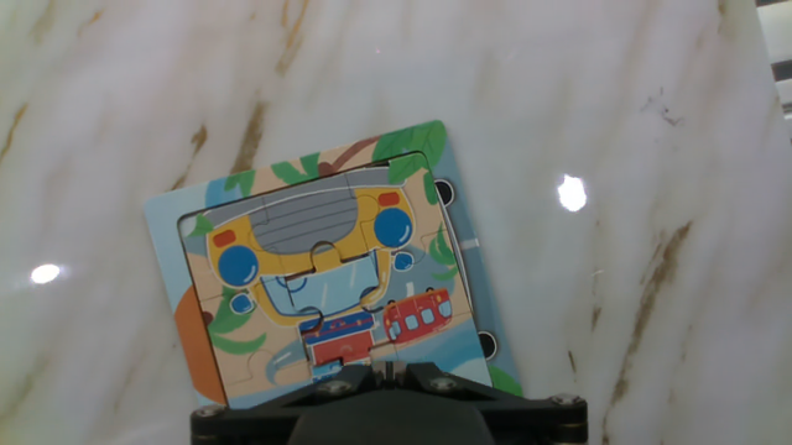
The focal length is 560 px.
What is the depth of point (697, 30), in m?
0.283
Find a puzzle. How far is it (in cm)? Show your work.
Position in the image: (314, 254)
Endpoints: (181, 336), (480, 256)
Apparent size = sqrt((480 - 181)^2 + (336 - 256)^2) = 310 px
Actual size ≈ 14.5 cm
Depth = focal length * actual size / apparent size = 560 * 14.5 / 310 = 26.2 cm
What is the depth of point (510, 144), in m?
0.275
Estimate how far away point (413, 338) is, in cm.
26.5
